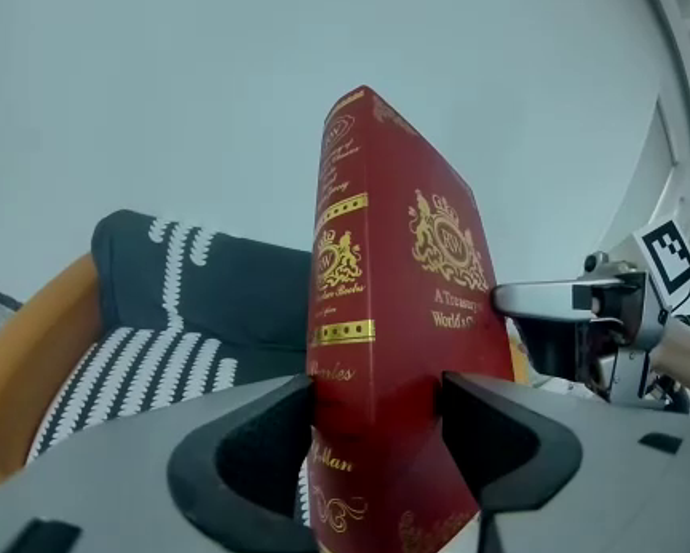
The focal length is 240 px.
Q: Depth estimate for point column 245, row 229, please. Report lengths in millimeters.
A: 663
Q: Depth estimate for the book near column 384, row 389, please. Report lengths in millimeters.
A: 98
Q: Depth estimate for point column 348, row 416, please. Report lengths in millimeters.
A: 98
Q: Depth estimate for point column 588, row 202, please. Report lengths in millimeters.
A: 778
